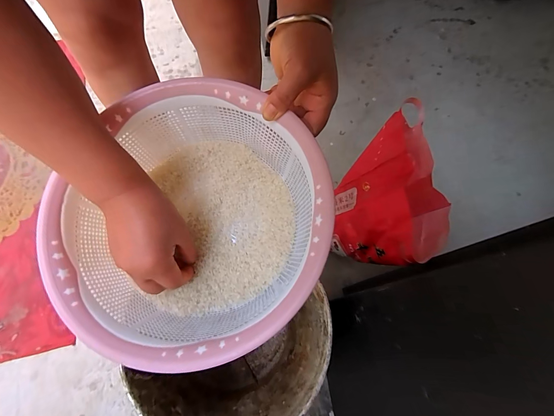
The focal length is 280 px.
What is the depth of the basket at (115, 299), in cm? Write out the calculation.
Edge pixels: (37, 224), (333, 224)
Actual size ≈ 32.5 cm
Size in pixels = 333 − 37 = 296 px
Distance = focal length × actual size / size in pixels = 280 × 32.5 / 296 = 30.7 cm
